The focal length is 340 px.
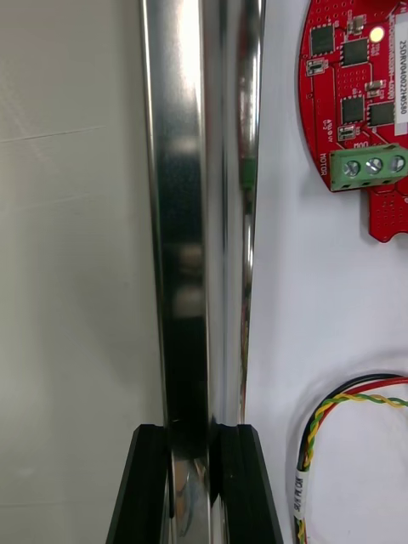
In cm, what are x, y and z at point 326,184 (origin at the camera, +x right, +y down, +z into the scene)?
(3.7, -2.5, 9.6)

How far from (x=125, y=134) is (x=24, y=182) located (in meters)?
0.033

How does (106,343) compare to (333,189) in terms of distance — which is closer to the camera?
(333,189)

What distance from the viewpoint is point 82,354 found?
0.113 metres

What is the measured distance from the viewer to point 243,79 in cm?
8.6

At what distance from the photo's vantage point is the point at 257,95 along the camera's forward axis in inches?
3.50

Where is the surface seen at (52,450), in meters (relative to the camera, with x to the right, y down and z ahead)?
(-0.054, 0.067, 0.124)

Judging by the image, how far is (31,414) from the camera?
120 millimetres

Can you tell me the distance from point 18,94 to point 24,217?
3.4cm

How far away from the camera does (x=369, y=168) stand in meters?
0.080

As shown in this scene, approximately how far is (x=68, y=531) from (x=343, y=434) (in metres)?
0.117

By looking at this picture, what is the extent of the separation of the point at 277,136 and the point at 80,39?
0.192 ft

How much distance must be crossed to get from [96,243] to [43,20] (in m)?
0.060

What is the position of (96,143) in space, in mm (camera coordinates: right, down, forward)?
(-28, -36, 94)

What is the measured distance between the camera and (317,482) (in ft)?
0.416

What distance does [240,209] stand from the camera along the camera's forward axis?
0.097 metres

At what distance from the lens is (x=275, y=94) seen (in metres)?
0.090

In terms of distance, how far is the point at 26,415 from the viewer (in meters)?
0.120

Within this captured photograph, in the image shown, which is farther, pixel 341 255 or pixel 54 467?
pixel 54 467

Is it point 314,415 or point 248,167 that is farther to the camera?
point 314,415
